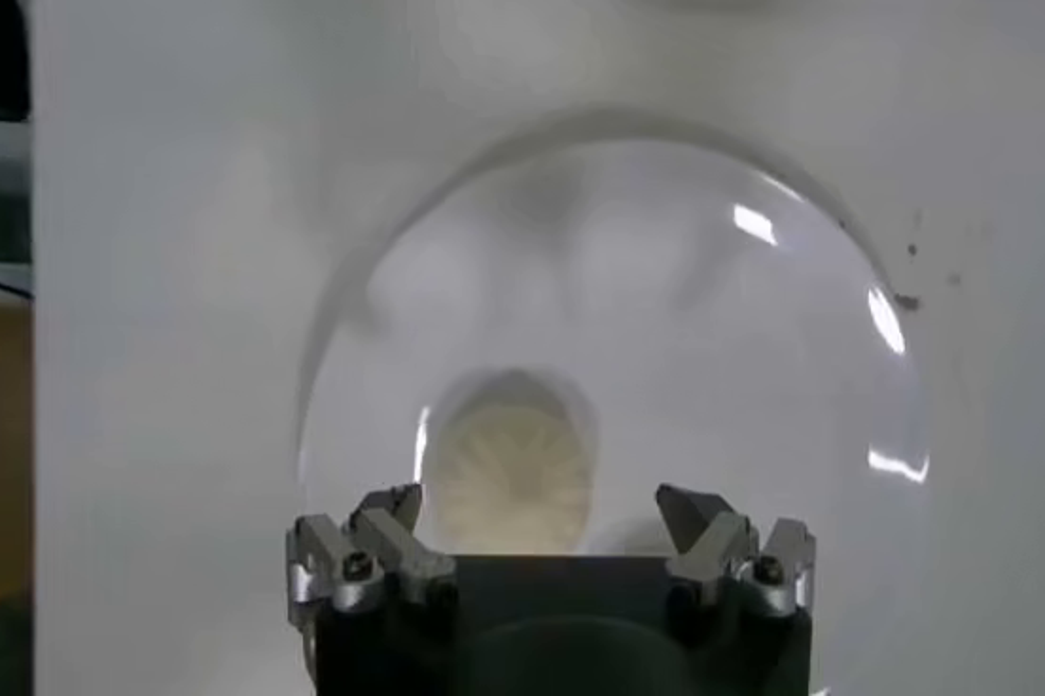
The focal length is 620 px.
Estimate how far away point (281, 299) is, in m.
0.300
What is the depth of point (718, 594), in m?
0.147
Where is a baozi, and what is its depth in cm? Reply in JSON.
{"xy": [510, 473], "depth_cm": 30.7}
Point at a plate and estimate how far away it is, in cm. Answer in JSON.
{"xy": [657, 284], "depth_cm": 31.2}
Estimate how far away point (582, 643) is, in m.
0.128
